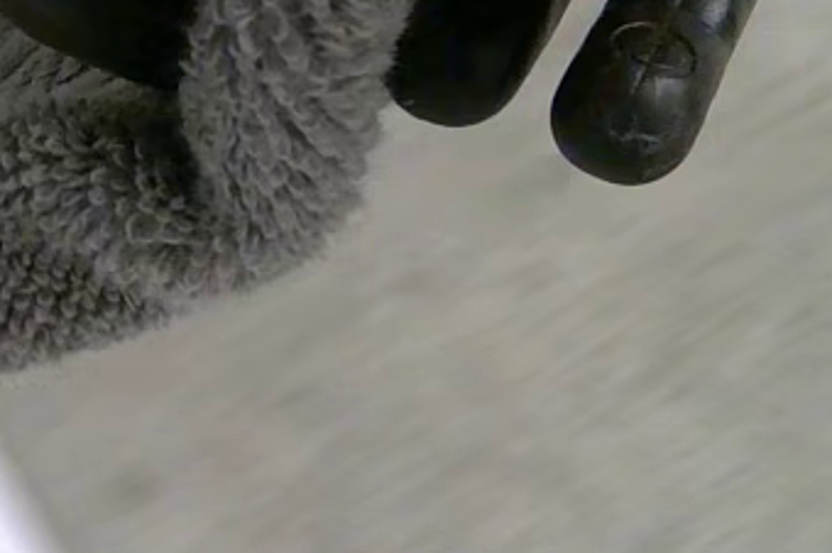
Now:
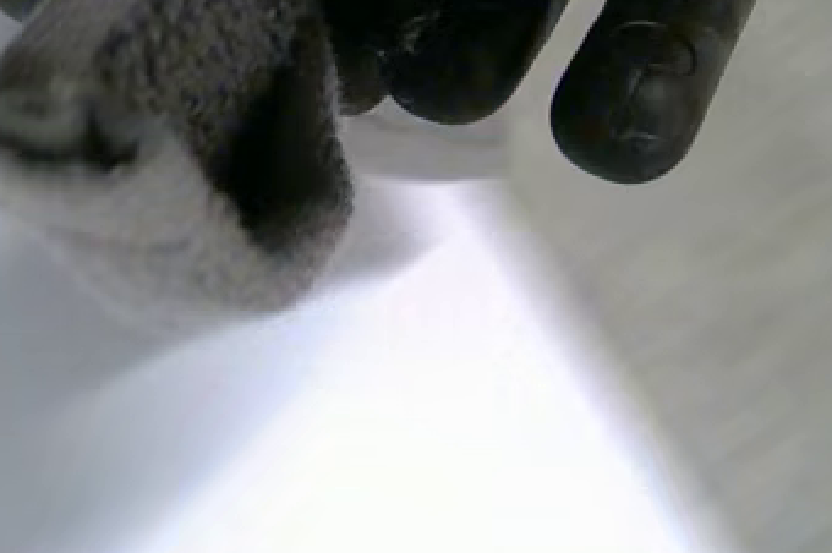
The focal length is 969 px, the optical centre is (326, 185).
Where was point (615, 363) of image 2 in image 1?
out of view
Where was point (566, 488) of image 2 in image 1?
out of view
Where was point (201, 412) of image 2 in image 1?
out of view
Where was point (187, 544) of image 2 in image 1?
out of view
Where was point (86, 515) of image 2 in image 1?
out of view
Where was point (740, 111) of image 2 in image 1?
out of view
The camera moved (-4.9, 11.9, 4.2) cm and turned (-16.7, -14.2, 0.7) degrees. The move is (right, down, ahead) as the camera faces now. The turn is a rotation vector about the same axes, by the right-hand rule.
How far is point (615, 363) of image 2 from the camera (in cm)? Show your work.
Match in image 1: out of view, so can't triangulate
Depth by eye ≈ 59.2 cm
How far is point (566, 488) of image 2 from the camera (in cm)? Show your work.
Match in image 1: out of view, so can't triangulate
Depth by eye ≈ 52.6 cm
